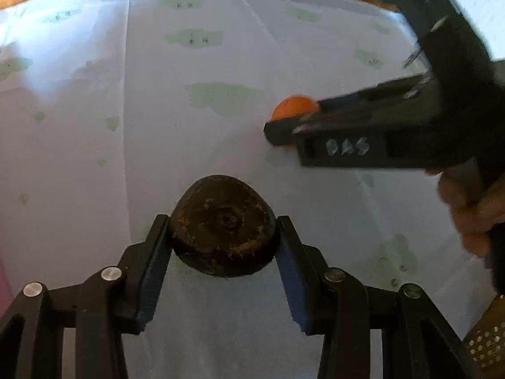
Could you tell me the width of the dark fruit at (222, 225)?
[A] 46mm [B] 27mm [C] 76mm [D] 16mm
A
